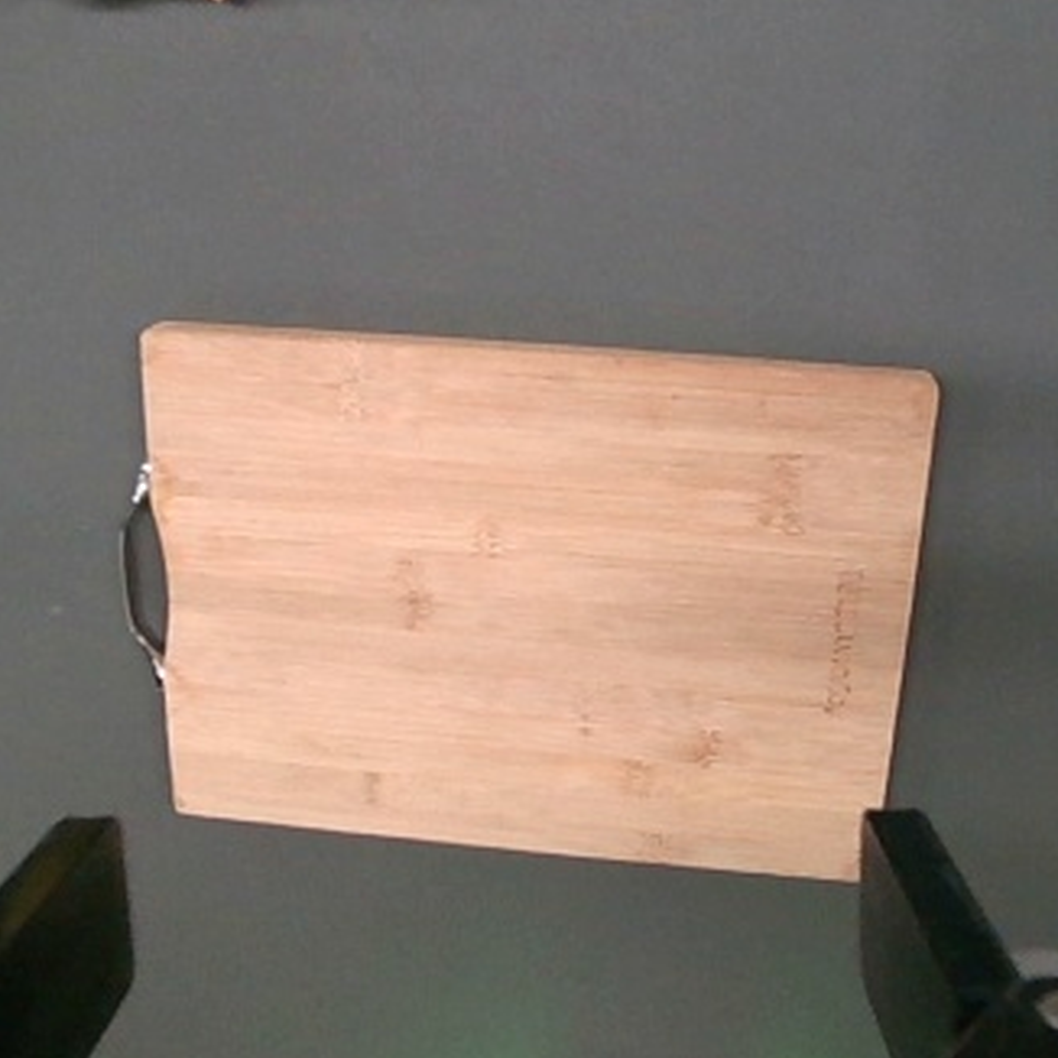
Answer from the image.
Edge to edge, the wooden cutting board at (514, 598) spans 32.3 centimeters.
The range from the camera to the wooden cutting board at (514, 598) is 54.6 centimeters.
